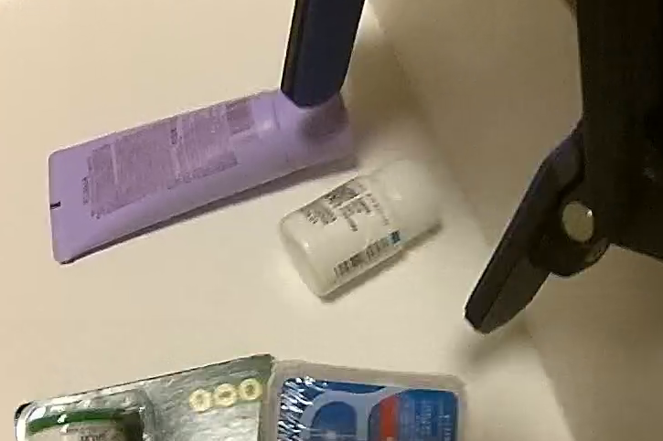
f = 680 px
Scanning the photo from its right edge to its left, does the centre come after or before the purple tube? -> Before.
Reading the image from right to left, which do you come to first, the purple tube or the small white bottle near 357,228? -> The small white bottle.
